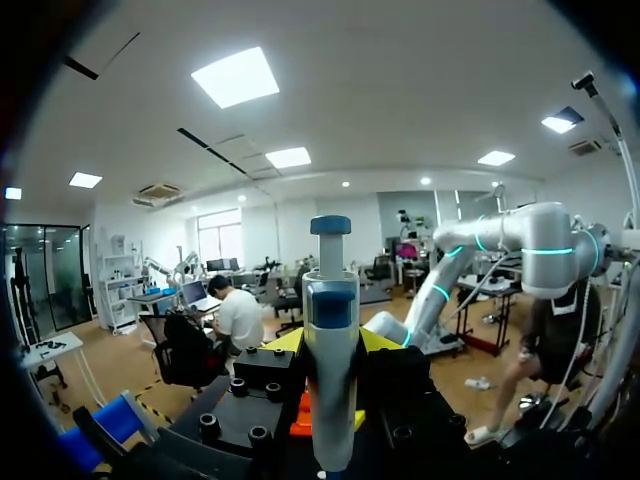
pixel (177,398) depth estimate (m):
1.21
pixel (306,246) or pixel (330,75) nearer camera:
pixel (330,75)
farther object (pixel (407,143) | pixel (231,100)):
pixel (407,143)
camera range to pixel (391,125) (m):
2.22
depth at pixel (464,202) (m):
5.16
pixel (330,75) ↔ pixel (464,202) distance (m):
5.45
